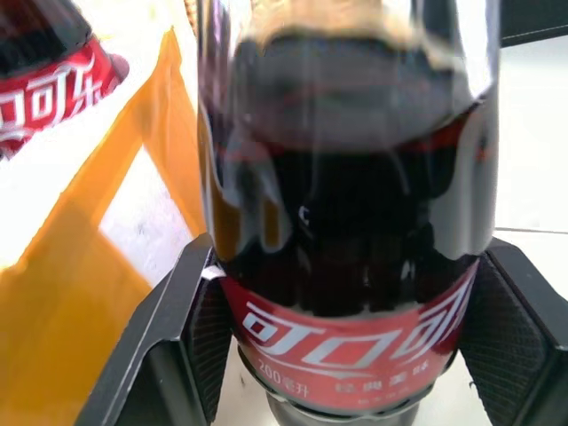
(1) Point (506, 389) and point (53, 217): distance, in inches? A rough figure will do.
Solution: 4 in.
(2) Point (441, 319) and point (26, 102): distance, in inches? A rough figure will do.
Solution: 5 in.
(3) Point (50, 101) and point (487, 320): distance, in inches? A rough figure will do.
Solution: 5 in.
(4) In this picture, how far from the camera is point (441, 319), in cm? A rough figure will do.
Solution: 6 cm.
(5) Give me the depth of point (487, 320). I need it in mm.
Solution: 67 mm.
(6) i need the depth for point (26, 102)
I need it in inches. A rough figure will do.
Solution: 4 in.
